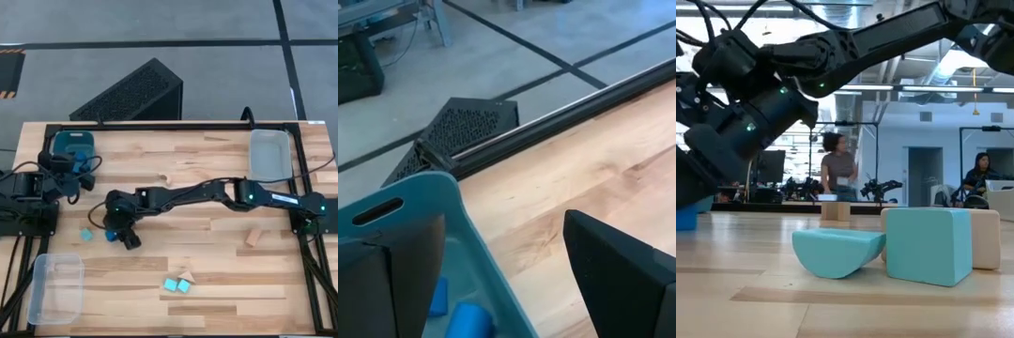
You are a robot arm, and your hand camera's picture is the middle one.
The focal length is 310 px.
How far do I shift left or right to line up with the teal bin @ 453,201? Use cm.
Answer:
Left 3.0 centimeters.
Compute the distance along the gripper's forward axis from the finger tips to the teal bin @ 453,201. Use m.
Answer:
0.151 meters.
